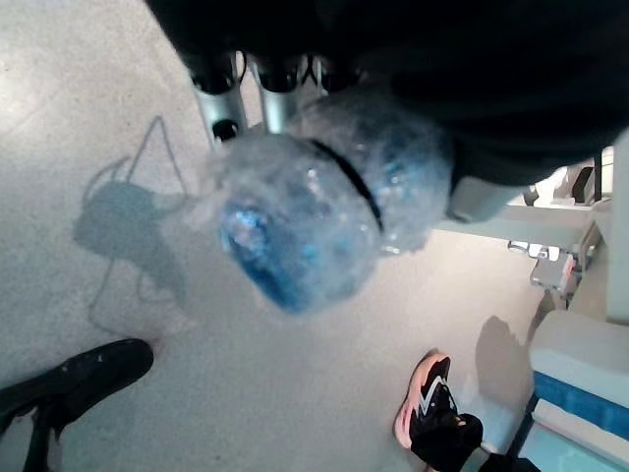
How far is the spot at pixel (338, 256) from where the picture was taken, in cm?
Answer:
8.4 cm
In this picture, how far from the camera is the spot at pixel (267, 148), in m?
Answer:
0.082 m
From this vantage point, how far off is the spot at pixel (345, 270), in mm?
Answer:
93 mm
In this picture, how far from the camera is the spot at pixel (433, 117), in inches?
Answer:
3.0 in
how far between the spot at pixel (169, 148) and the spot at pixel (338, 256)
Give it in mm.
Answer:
449 mm
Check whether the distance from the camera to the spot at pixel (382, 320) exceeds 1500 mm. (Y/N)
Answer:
N
